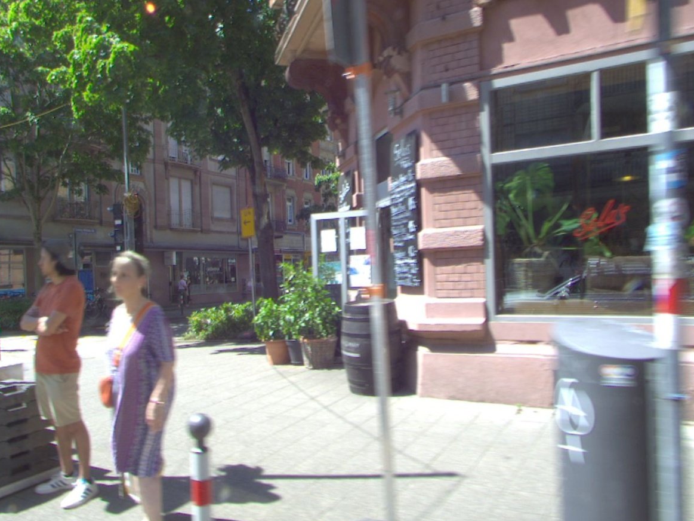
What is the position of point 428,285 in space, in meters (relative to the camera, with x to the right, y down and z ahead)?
(0.84, 0.26, 6.21)

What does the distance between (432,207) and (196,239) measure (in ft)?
98.5

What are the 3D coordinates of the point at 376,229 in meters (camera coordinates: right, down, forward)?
(0.40, -0.41, 8.36)

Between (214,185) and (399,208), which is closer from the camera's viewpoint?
(399,208)

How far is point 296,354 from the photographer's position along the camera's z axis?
26.6 feet

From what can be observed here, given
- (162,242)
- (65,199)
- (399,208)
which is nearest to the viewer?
(399,208)

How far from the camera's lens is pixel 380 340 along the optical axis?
6284 millimetres

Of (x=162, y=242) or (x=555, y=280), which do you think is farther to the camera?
(x=162, y=242)

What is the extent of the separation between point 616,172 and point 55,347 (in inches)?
312

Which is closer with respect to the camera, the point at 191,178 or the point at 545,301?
the point at 545,301

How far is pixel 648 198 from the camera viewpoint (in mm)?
10330

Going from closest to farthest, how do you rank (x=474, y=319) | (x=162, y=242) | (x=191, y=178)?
1. (x=474, y=319)
2. (x=162, y=242)
3. (x=191, y=178)

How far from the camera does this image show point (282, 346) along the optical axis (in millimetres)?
8387

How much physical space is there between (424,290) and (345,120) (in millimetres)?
3731

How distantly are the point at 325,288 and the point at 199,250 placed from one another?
26.9 meters

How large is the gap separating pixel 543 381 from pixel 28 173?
67.8ft

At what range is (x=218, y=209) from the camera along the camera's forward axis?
121ft

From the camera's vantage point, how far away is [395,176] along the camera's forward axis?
21.4 feet

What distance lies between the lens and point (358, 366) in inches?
243

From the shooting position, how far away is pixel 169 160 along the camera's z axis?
32.7 meters

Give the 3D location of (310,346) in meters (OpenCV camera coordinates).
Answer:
(-0.51, 1.14, 8.00)

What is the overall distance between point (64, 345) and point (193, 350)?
7825 mm

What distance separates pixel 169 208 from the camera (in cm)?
3274
